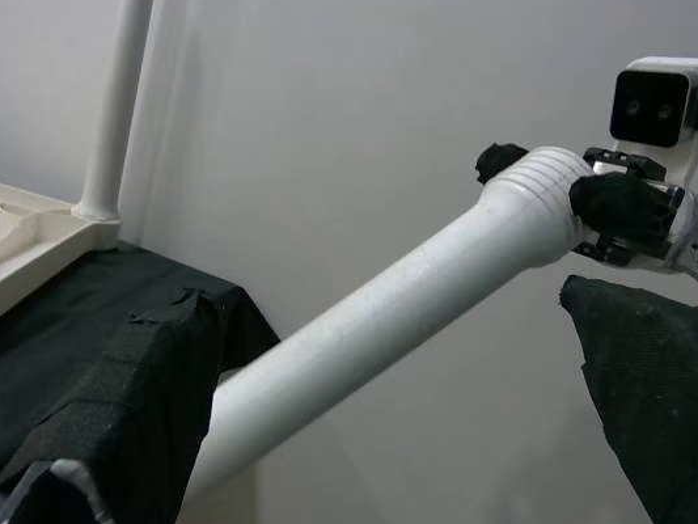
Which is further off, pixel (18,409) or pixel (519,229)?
Comparing how far pixel (18,409) and pixel (519,229) are from the camera, the farther is pixel (18,409).
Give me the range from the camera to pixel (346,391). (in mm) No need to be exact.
Along the camera's viewing axis, pixel (346,391) is 284 millimetres out.
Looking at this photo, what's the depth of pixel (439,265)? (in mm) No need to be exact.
The z-distance from the camera to pixel (439,265) is 284 millimetres.
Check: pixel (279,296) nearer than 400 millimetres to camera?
no
